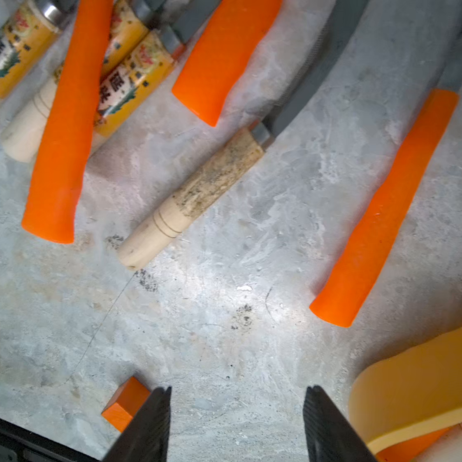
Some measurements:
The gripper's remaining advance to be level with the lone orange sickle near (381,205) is 0.096 metres.
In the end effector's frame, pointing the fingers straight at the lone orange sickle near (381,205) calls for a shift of 0.088 metres right and 0.033 metres up.
